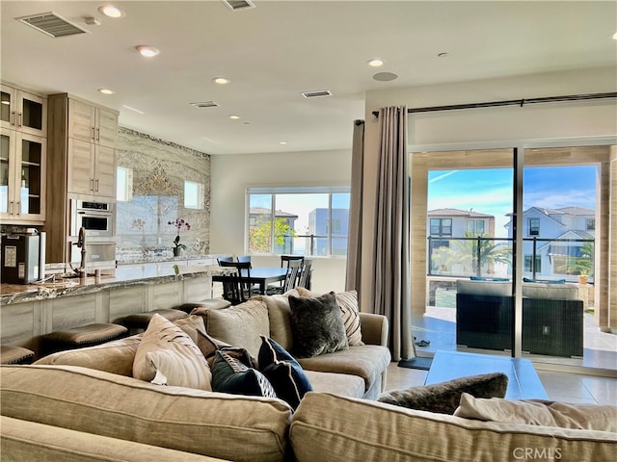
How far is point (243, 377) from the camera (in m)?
1.303
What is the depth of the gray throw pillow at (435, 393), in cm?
118.5
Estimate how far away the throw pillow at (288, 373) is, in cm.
141.2
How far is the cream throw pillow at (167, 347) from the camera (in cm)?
141.7
